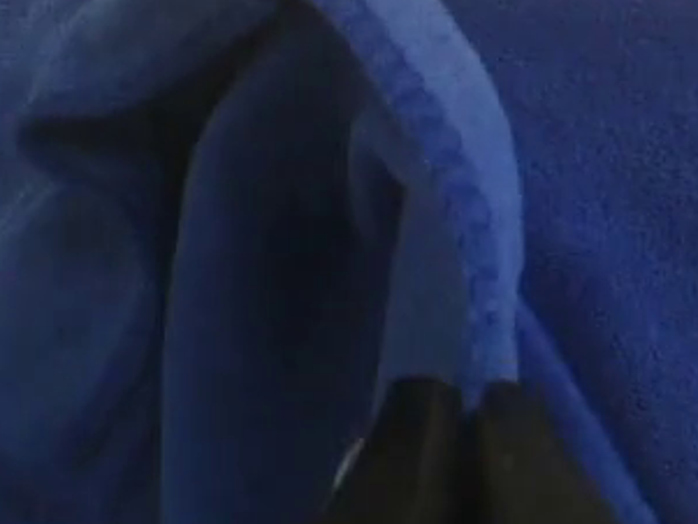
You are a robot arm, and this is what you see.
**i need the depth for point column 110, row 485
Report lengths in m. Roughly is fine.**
0.23

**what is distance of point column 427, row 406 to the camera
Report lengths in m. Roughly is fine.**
0.11

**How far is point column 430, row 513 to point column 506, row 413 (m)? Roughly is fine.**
0.02

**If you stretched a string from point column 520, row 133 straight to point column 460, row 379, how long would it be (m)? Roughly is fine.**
0.10

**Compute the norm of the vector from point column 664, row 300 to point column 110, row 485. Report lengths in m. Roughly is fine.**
0.11

